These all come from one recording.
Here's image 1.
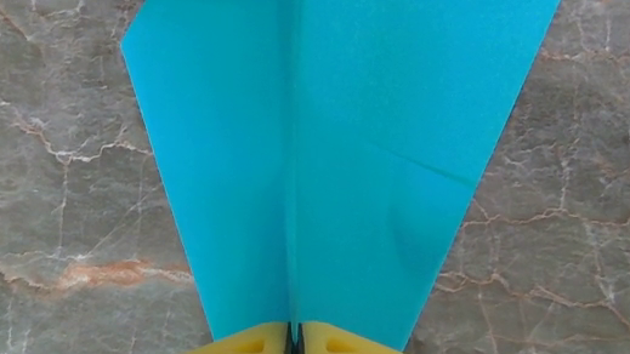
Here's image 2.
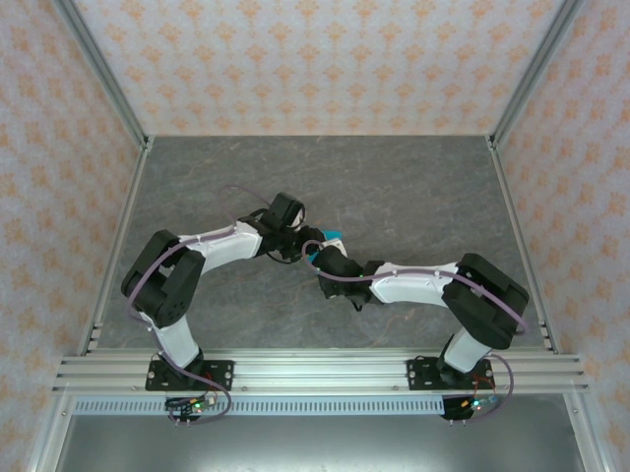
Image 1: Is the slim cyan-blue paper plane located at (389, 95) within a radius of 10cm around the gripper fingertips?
yes

